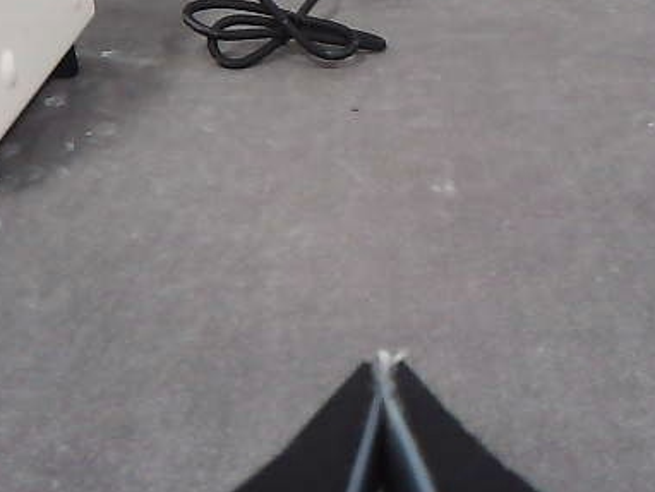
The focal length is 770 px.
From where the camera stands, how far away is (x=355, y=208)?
0.39 meters

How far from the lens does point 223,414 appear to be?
280 mm

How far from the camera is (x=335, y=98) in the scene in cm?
50.5

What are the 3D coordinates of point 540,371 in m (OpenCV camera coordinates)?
(0.083, 0.049, 0.295)

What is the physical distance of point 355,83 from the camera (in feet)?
1.73

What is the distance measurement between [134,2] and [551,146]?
1.259 feet

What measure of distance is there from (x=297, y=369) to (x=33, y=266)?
0.14 meters

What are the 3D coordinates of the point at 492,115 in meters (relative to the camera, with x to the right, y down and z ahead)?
(0.105, -0.083, 0.484)

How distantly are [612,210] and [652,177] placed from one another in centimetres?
4.7

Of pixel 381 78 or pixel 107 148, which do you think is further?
pixel 381 78

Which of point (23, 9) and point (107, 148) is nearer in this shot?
point (23, 9)

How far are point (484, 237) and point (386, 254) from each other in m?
0.05

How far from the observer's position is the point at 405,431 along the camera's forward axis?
0.10 metres

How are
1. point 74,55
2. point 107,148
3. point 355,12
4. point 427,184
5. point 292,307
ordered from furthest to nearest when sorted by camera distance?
point 355,12 → point 74,55 → point 107,148 → point 427,184 → point 292,307

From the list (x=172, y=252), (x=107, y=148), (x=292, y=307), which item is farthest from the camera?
(x=107, y=148)

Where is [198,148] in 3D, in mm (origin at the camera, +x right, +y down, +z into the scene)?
(-73, -56, 445)

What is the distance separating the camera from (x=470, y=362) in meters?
0.30

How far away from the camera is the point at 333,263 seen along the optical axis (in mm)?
354

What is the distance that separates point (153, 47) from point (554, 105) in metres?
0.29

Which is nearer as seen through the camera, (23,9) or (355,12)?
(23,9)

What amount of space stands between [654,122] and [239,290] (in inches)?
11.78

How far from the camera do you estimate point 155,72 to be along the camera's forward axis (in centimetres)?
53.4

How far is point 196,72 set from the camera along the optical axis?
53.8 cm
